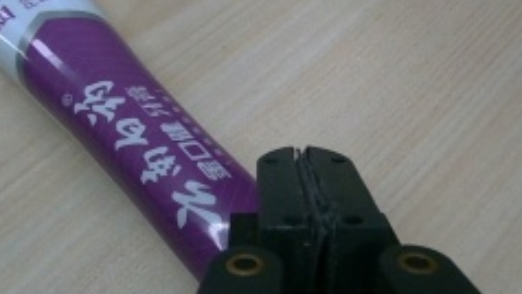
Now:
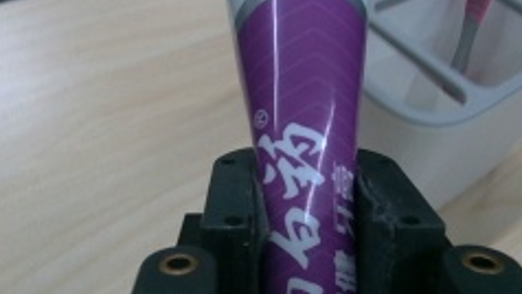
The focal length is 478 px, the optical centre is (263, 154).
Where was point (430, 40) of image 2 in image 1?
out of view
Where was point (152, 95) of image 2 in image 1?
out of view
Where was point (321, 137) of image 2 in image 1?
moved
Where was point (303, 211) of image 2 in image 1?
moved
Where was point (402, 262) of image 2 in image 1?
on the gripper
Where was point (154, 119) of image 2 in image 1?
out of view
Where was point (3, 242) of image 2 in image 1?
out of view
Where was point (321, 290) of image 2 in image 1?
moved
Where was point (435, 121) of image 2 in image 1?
out of view
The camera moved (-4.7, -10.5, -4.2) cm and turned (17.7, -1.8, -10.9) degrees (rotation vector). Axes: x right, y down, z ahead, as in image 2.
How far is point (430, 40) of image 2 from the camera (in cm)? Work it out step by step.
Same point in image 1: out of view, so can't triangulate
Depth by eye ~ 27.0 cm
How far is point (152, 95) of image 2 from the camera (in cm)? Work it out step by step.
Same point in image 1: out of view, so can't triangulate
Depth by eye ~ 32.6 cm
